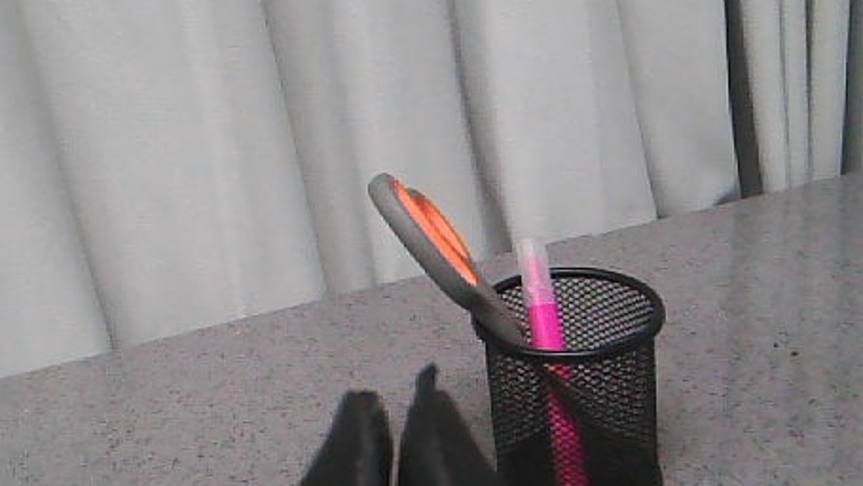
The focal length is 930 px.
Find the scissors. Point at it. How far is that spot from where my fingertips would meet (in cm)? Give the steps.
Where the fingertips would meet: pixel (392, 457), depth ≈ 11.6 cm
Scissors: pixel (422, 228), depth ≈ 40.9 cm
Ahead = object depth - fingertip depth = 40.9 - 11.6 = 29.3 cm
Right of the fingertips ≈ 1.2 cm
Down from the fingertips ≈ -1.7 cm
Distance = sqrt(ahead^2 + right^2 + down^2) = sqrt(29.3^2 + 1.2^2 + (-1.7)^2) = 29.4 cm
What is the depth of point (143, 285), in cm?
69.0
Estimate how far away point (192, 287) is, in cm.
68.8
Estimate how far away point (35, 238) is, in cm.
62.5
